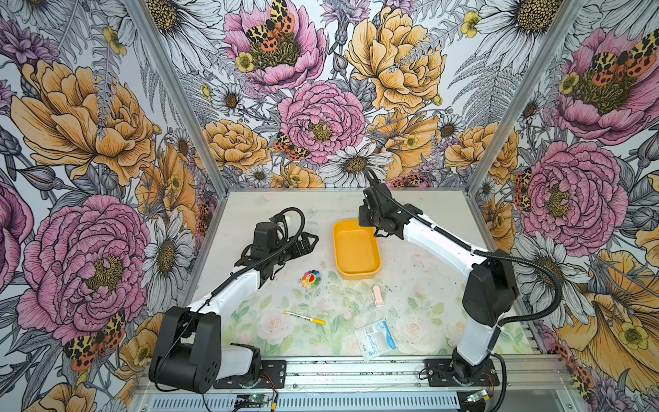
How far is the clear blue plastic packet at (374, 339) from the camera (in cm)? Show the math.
Real span ≈ 11.0 cm
Edge pixels: (358, 345), (391, 333)
Span in pixels = √((391 - 358)² + (345 - 333)²) = 35 px
Focal length ≈ 260 px
Distance = focal length · real span / span in pixels = 260 · 11.0 / 35 = 81.7 cm
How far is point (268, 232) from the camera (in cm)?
67.9
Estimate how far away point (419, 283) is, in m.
0.939
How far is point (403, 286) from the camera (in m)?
0.936
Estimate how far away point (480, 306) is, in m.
0.496
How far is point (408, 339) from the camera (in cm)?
82.2
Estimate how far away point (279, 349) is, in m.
0.802
